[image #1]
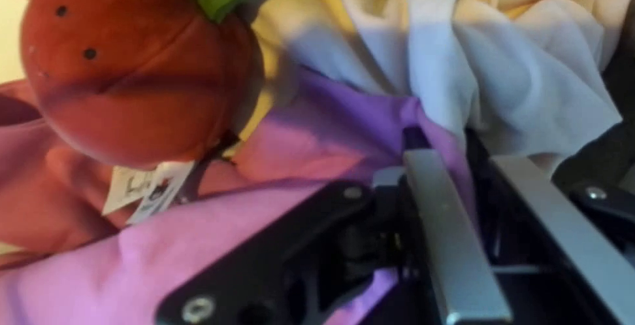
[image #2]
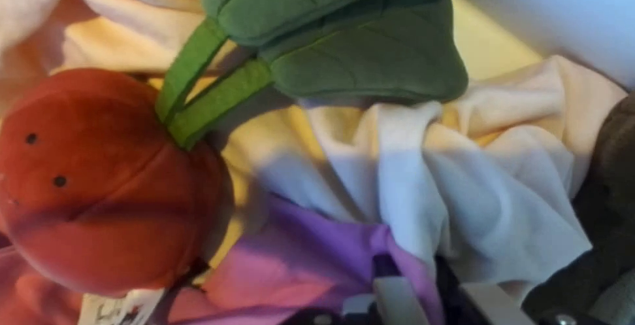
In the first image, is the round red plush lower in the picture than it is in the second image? no
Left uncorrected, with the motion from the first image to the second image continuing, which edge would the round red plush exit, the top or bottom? bottom
